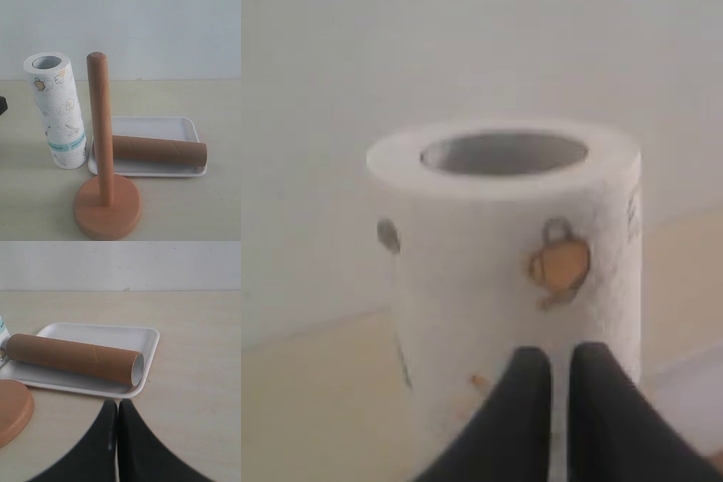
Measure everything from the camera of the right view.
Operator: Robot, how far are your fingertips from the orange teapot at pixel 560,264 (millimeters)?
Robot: 72
